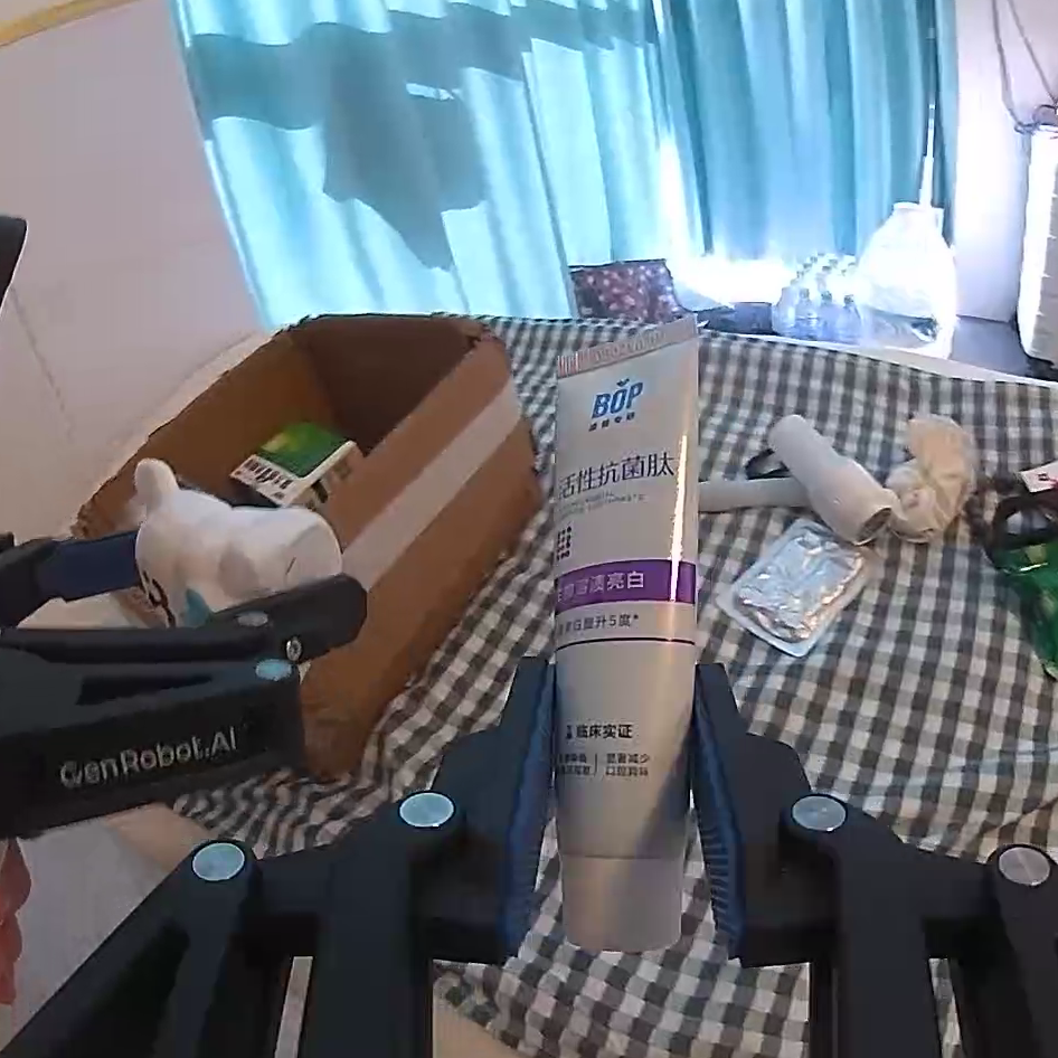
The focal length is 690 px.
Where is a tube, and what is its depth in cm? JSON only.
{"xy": [623, 471], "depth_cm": 12.1}
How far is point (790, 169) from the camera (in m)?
2.007
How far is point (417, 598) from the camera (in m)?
0.397
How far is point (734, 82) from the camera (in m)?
1.879
